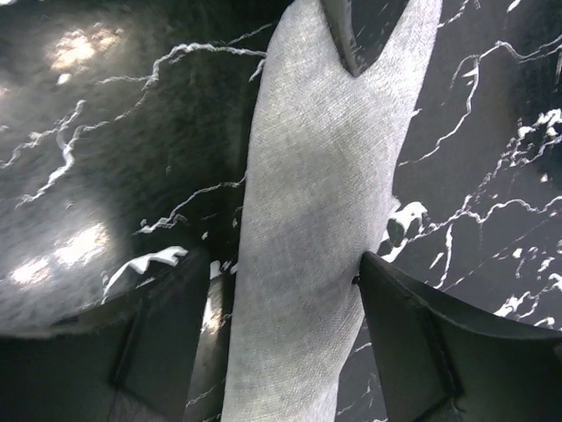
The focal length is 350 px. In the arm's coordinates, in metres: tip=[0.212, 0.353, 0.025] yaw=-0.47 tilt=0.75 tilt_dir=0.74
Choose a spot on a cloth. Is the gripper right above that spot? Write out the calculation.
Cloth: at (328, 129)
Spot straight below the gripper: (280, 259)
Error right in the image: about 0.015 m
Error up in the image: about 0.054 m
Image right, in the arm's axes = (cos(yaw), sin(yaw)) = (cos(-0.47), sin(-0.47)) = (0.892, -0.453)
Image up, in the arm's axes = (-sin(yaw), cos(yaw)) = (0.453, 0.892)
Move = error right * image right + error up * image up = 0.015 * (0.892, -0.453) + 0.054 * (0.453, 0.892) = (0.038, 0.041) m
Target = tip + move = (0.212, 0.353) + (0.038, 0.041) = (0.250, 0.394) m
Distance to move = sqrt(0.038^2 + 0.041^2) = 0.056 m
Lined up (within 0.02 m)? 0.056 >= 0.02, so no
